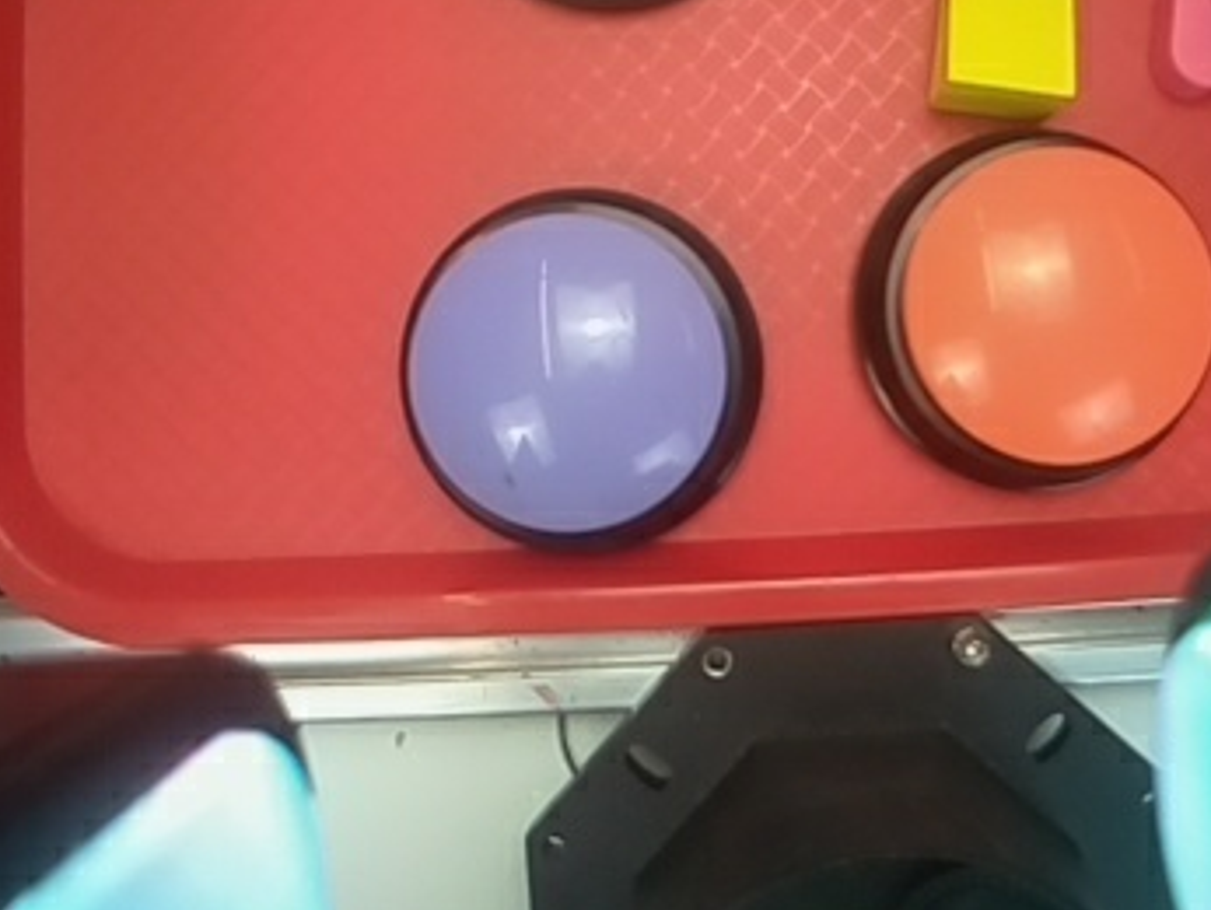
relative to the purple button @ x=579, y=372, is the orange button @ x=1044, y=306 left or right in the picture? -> right
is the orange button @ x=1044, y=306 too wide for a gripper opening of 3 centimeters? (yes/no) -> Yes
